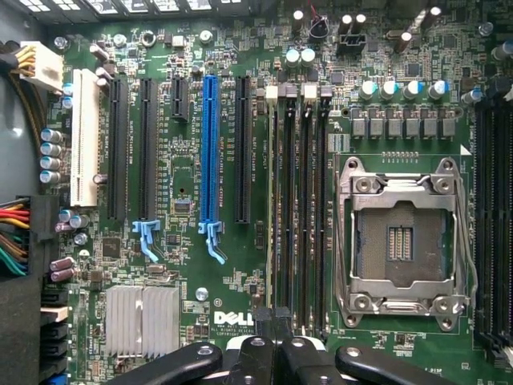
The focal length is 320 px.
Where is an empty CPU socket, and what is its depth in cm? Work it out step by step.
Pixel: (401, 241)
Edges: (401, 315), (403, 173)
Apparent size = sqrt((403 - 401)**2 + (315 - 173)**2) = 142 px
Real size ~ 8.5 cm
Distance from the camera = focal length * real size / apparent size = 320 * 8.5 / 142 = 19.2 cm
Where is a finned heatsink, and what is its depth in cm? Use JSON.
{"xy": [143, 320], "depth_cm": 19.7}
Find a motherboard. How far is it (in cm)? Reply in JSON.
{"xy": [183, 172], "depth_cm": 20.6}
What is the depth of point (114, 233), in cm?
20.9
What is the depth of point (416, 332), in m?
0.191
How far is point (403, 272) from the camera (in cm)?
19.0
